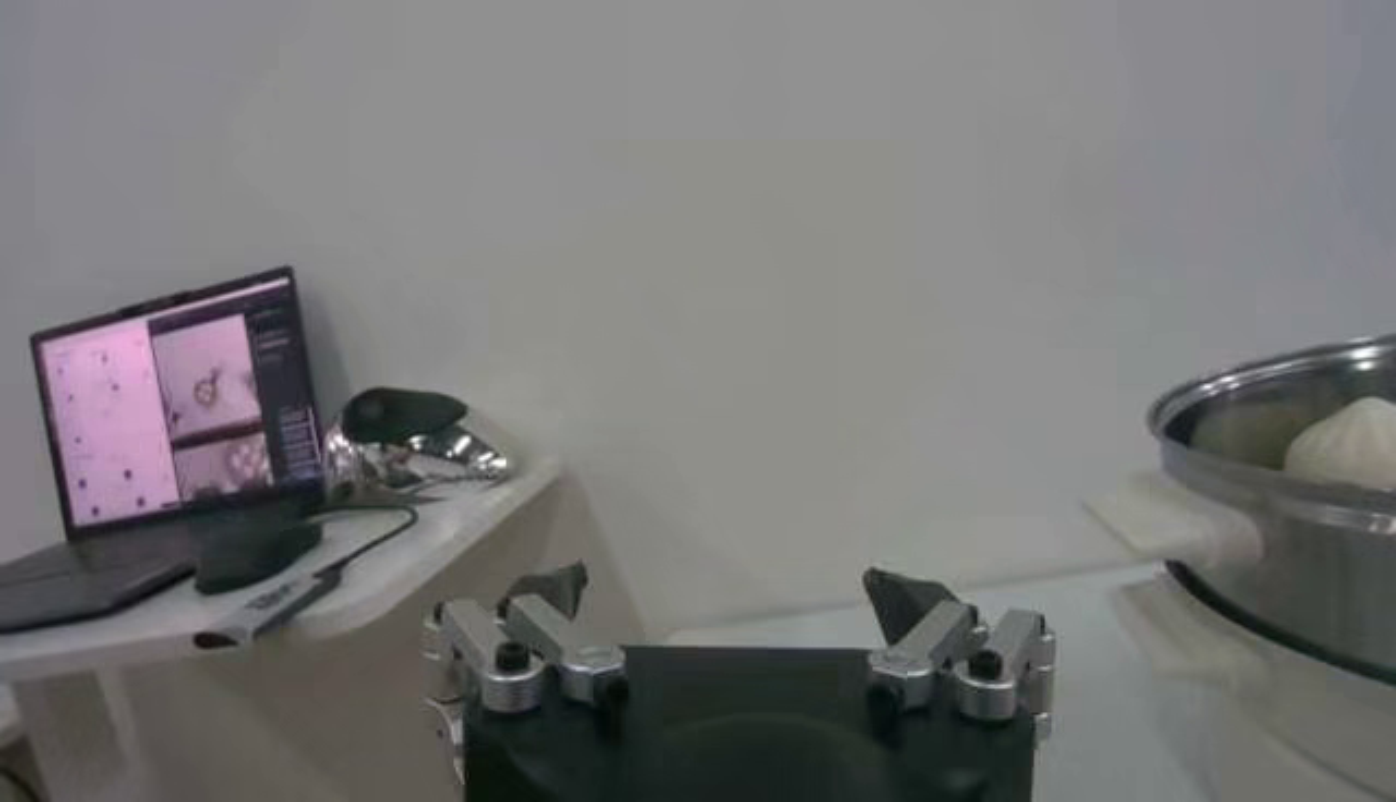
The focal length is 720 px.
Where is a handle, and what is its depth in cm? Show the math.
Location: (1170, 524)
Endpoints: (1110, 494), (1249, 564)
Apparent size = sqrt((1249 - 1110)**2 + (564 - 494)**2) = 156 px
True size ~ 6.7 cm
Distance = focal length * true size / apparent size = 720 * 6.7 / 156 = 30.9 cm
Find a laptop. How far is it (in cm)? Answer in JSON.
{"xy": [177, 399], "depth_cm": 79.4}
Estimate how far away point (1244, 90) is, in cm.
59.9
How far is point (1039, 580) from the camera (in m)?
0.679
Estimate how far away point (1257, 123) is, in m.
0.601
